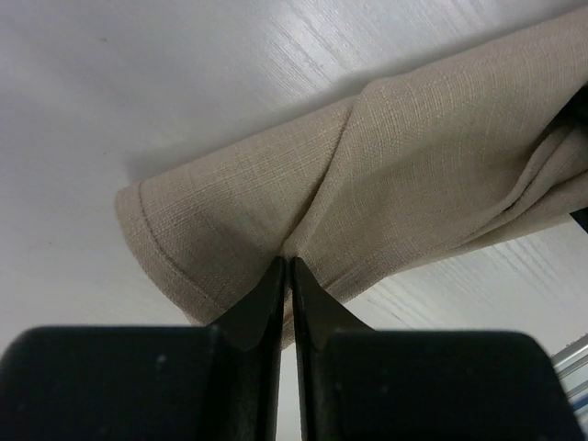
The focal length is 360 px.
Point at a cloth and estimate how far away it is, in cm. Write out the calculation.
Location: (454, 156)
Opposite edges: (146, 271), (567, 113)
Span in the image = √((567 − 146)² + (271 − 113)²) = 450 px
True span ≈ 16.9 cm
Depth = focal length × true span / span in the image = 360 × 16.9 / 450 = 13.5 cm
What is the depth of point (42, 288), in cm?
15.2
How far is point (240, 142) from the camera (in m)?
0.128
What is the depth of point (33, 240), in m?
0.140
